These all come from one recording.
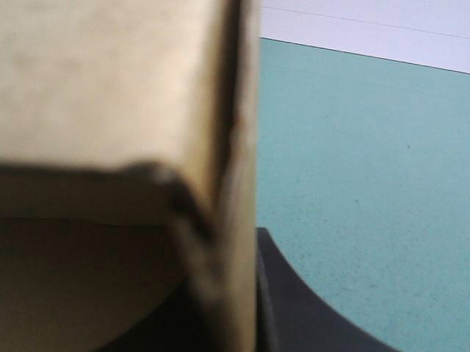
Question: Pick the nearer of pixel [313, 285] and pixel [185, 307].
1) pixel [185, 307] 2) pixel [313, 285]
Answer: 1

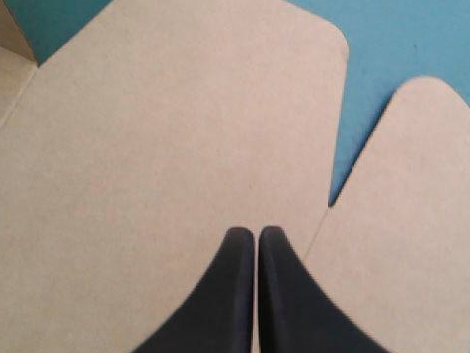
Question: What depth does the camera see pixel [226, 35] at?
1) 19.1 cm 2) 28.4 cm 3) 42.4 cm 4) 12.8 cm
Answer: 2

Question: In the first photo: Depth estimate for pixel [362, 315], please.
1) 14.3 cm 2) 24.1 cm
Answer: 2

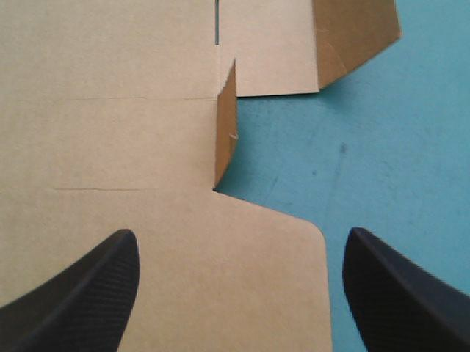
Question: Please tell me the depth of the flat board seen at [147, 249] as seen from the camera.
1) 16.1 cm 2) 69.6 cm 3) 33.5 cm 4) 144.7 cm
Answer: 3

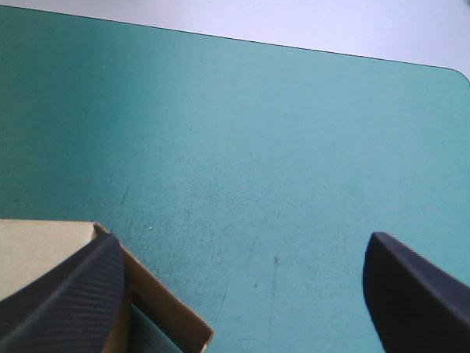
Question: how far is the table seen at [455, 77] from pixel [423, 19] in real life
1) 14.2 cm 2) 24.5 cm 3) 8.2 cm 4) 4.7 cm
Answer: 1

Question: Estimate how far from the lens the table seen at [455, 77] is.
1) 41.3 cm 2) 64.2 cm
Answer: 2

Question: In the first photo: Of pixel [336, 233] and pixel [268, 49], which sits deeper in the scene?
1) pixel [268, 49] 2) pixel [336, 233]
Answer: 1

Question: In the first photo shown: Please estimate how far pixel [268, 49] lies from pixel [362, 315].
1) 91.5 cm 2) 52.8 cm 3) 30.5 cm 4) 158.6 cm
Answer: 3

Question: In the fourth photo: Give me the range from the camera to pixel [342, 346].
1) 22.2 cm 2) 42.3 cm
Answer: 2

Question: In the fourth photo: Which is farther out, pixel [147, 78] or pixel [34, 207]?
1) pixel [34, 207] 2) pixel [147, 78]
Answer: 2

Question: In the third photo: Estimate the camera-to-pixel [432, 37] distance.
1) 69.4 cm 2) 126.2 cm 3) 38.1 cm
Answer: 3

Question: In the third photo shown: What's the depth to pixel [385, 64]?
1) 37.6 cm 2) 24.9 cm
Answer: 1

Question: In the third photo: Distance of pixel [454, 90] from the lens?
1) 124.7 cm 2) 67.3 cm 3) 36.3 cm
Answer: 3

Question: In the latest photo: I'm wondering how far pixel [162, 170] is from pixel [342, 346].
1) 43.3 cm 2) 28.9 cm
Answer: 2

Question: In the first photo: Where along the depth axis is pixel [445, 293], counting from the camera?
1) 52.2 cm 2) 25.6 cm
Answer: 2

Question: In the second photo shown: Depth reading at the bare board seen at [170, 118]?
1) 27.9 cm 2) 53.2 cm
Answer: 1

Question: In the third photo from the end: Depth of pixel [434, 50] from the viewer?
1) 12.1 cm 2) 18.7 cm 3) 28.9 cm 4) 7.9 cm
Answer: 3

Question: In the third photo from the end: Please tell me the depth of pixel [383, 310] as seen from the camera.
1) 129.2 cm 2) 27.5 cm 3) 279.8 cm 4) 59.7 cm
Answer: 2

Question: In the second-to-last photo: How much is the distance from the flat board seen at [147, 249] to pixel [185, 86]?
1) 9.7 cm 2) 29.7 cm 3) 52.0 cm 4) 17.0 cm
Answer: 4

